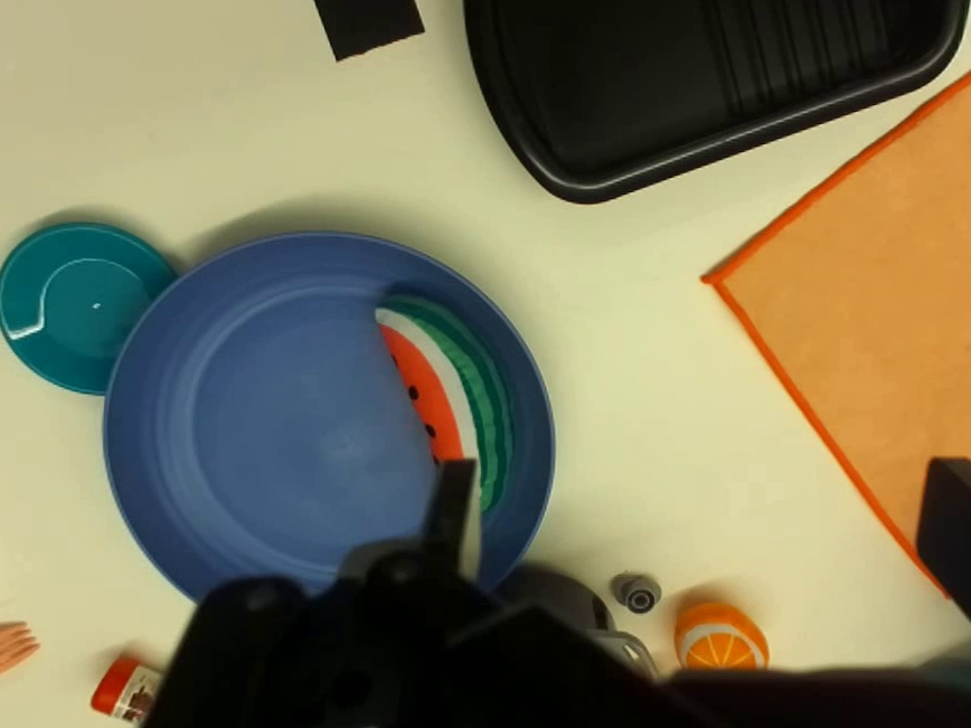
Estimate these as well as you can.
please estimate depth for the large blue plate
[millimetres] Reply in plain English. Close to 493 mm.
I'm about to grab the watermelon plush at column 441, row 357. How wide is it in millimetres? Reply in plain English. I'd put it at 49 mm.
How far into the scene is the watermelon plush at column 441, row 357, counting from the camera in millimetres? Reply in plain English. The camera is 430 mm from the watermelon plush at column 441, row 357.
